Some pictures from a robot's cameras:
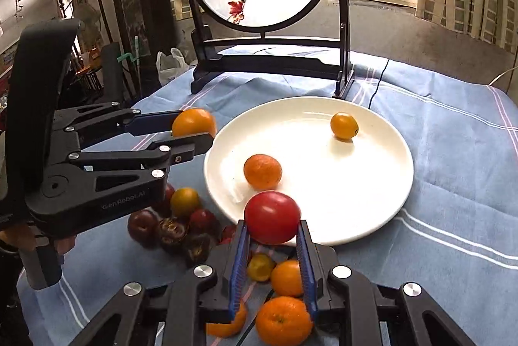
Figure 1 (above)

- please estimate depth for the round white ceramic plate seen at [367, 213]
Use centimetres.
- 23.4 centimetres
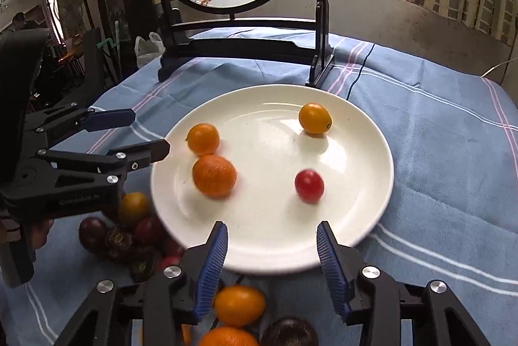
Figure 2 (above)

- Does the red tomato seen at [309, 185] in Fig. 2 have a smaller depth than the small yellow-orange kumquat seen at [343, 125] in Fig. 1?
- Yes
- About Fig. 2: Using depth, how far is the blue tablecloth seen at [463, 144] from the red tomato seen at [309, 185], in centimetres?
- 26.1 centimetres
